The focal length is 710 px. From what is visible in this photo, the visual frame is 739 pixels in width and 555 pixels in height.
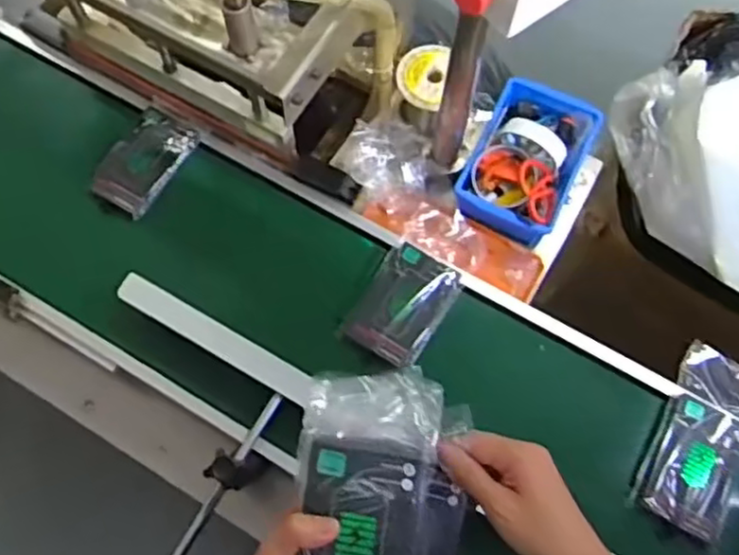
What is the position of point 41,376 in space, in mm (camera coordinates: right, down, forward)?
(-406, 122, 868)

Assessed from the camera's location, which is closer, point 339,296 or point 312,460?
point 312,460

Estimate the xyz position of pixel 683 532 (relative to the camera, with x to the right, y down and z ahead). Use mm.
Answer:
(309, 251, 705)

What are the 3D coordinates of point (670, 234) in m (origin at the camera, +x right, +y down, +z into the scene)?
(0.462, -0.066, 1.092)

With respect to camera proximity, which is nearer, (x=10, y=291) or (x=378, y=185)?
(x=10, y=291)

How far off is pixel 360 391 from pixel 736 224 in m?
0.753

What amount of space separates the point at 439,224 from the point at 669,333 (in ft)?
1.747

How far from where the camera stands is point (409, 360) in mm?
764

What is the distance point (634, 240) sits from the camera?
1102 millimetres

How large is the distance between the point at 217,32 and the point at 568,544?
1.822 feet

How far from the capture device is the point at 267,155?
0.853m

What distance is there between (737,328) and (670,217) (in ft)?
0.619

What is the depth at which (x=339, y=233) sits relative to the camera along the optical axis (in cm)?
83.2

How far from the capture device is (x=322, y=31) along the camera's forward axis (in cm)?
69.5

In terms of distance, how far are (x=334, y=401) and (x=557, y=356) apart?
347mm

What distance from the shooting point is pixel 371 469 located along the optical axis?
47.8cm

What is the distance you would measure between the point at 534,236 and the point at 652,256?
0.312 meters

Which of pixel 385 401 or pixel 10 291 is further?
pixel 10 291

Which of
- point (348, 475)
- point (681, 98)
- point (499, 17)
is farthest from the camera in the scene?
point (681, 98)

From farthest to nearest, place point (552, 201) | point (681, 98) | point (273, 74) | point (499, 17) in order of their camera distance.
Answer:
point (681, 98) → point (552, 201) → point (273, 74) → point (499, 17)

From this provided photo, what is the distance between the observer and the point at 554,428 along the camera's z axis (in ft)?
2.454

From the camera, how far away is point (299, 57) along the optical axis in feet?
2.265

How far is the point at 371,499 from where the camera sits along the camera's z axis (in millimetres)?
476
